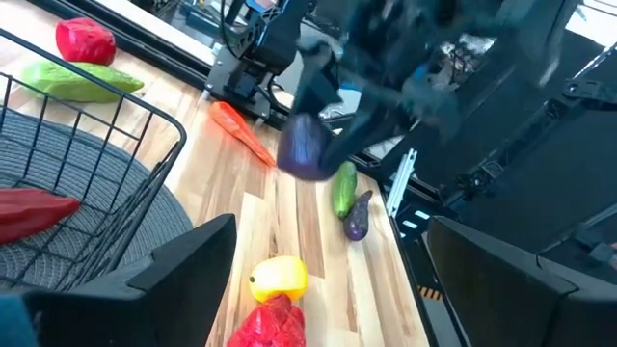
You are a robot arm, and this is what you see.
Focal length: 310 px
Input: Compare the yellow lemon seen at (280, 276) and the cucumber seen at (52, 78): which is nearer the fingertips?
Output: It would be the yellow lemon.
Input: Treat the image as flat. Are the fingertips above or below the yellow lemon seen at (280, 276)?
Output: In the image, the fingertips are above the yellow lemon seen at (280, 276).
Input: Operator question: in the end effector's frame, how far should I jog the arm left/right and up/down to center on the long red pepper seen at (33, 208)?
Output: To center the long red pepper seen at (33, 208) on the tool axis, the gripper moves 23 cm left and 5 cm down.
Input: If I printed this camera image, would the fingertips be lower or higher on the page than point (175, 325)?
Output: The fingertips are higher in the camera image.
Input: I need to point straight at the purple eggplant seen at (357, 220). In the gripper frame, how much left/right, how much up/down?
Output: It's 6 cm right and 18 cm down in the gripper's frame.
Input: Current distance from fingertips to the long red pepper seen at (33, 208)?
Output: Estimated at 27 cm.
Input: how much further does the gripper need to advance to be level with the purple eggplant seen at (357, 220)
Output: Still 36 cm.
